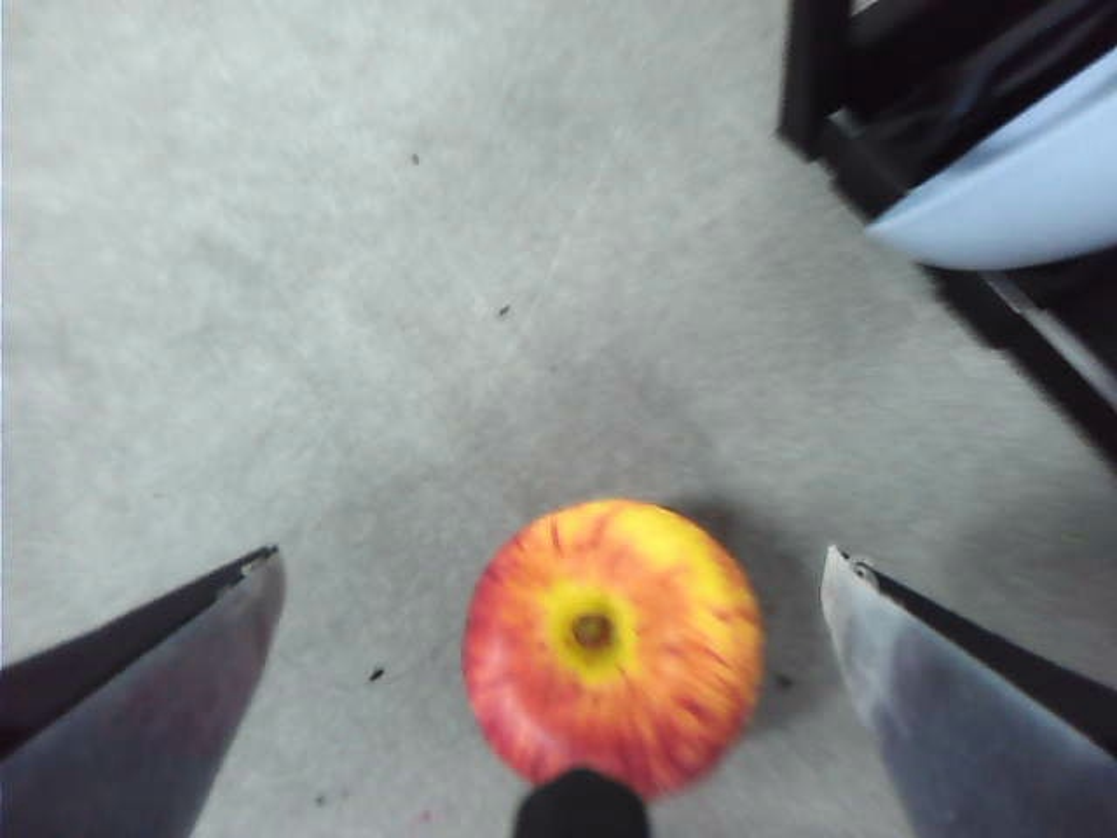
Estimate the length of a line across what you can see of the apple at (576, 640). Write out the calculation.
Actual size ≈ 6.8 cm
Opposite edges: (467, 625), (761, 666)
Size in pixels = √((761 - 467)² + (666 - 625)²) = 297 px
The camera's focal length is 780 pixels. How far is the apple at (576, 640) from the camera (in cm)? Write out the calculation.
Distance = focal length × actual size / size in pixels = 780 × 6.8 / 297 = 17.9 cm
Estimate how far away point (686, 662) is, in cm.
16.7
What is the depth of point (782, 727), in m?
0.219
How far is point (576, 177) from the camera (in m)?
0.278
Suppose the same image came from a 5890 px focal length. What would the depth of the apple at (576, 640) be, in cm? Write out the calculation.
Distance = focal length × actual size / size in pixels = 5890 × 6.8 / 297 = 134.9 cm
